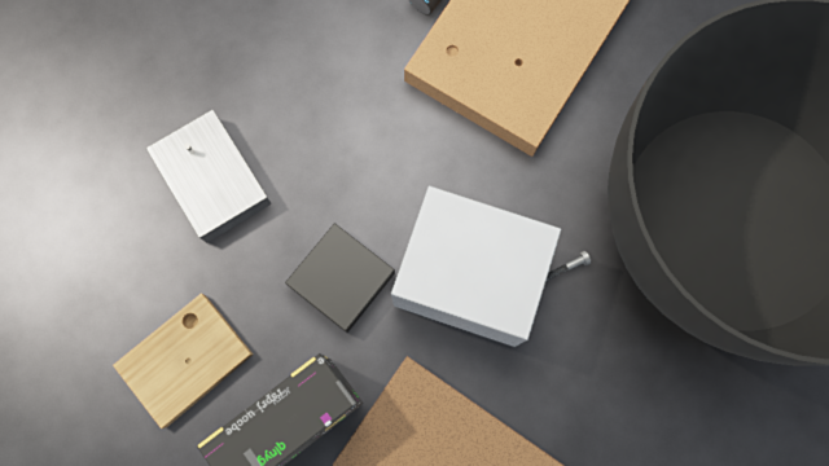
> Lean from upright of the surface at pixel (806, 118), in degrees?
Approx. 29 degrees
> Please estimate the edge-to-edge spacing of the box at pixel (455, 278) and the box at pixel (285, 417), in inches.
Approx. 2.6 in
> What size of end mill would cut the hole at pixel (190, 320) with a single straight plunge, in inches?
Approx. 0.5 in
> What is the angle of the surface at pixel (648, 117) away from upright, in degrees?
Approx. 21 degrees
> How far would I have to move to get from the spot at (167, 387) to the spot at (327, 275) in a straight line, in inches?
Approx. 6.0 in
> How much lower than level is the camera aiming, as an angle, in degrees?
Approx. 78 degrees
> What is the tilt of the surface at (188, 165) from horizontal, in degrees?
Approx. 0 degrees
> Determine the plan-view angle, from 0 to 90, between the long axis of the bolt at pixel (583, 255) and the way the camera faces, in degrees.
Approx. 63 degrees
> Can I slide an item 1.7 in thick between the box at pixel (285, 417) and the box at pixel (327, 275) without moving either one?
Nope
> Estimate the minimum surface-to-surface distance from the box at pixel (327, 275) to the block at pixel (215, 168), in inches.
Approx. 2.2 in
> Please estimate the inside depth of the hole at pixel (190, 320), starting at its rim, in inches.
Approx. 0.4 in
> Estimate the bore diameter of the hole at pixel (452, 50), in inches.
Approx. 0.4 in
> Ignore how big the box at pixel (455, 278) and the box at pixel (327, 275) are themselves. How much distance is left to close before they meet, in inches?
Approx. 0.3 in
